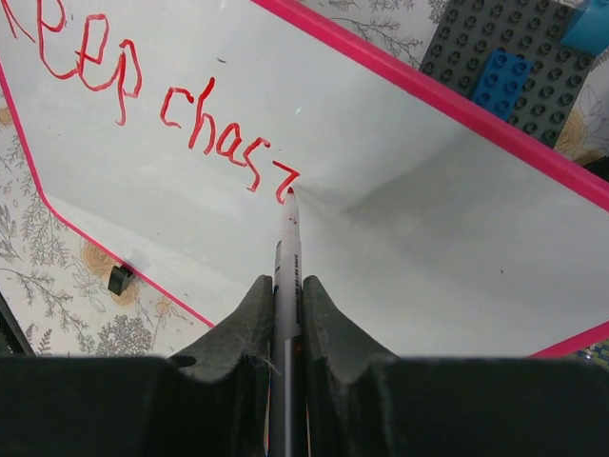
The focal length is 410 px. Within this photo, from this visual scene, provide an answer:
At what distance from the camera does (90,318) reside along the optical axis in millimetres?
390

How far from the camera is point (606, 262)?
0.145 metres

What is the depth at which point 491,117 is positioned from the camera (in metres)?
0.135

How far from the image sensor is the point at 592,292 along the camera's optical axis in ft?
0.509

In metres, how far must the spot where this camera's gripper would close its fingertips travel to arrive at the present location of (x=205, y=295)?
0.187

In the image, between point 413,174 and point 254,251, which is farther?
point 254,251

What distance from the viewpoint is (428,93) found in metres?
0.137

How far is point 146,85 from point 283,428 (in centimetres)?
17.5

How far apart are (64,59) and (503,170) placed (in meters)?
0.222

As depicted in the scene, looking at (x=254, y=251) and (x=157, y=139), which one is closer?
(x=157, y=139)

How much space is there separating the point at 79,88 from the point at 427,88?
191 millimetres

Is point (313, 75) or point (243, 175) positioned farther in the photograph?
point (243, 175)

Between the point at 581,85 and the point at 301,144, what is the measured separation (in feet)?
0.960

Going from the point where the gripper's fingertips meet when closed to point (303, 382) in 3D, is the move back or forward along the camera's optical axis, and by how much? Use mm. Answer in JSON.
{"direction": "back", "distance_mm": 51}

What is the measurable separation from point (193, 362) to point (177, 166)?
0.572ft

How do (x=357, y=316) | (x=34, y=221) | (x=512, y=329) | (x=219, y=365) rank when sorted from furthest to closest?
(x=34, y=221) > (x=357, y=316) > (x=512, y=329) > (x=219, y=365)

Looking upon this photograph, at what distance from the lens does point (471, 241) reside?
16.6 centimetres

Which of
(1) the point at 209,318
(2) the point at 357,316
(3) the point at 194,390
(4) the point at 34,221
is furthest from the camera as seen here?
(4) the point at 34,221

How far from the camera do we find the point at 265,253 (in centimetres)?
24.1

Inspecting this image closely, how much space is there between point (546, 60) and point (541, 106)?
0.039 m

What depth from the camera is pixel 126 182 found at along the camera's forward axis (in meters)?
0.267

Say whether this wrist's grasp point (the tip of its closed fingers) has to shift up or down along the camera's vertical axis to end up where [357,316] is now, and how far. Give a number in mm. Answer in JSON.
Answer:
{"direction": "down", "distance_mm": 30}

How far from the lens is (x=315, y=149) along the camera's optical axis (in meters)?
0.174

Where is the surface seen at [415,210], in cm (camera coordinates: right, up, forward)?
(4.5, 0.7, 16.9)

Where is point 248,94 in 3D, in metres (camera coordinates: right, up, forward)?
(-0.024, 0.056, 0.173)

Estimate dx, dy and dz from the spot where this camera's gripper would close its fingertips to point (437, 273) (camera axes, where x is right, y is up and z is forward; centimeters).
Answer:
(6.5, 0.0, 3.6)

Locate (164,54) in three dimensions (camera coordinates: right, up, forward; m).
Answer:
(-0.063, 0.077, 0.180)
